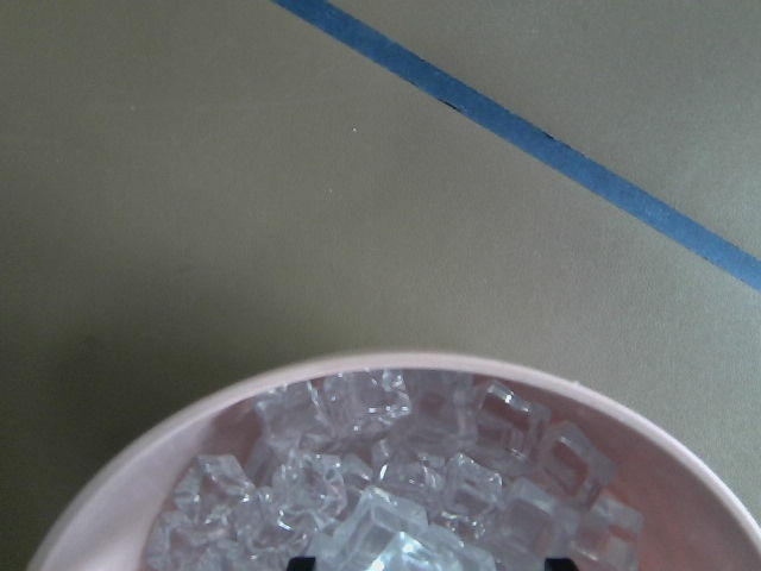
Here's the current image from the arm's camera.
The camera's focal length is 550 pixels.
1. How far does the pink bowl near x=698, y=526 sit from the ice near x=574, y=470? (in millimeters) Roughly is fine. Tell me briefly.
The 3D distance between the ice near x=574, y=470 and the pink bowl near x=698, y=526 comes to 37 millimeters.
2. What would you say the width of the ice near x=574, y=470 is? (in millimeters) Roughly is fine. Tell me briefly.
To fit around the ice near x=574, y=470, the fingers should spread 25 millimeters.
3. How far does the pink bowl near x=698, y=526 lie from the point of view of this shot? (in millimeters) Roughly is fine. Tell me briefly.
The pink bowl near x=698, y=526 lies at roughly 148 millimeters from the camera.
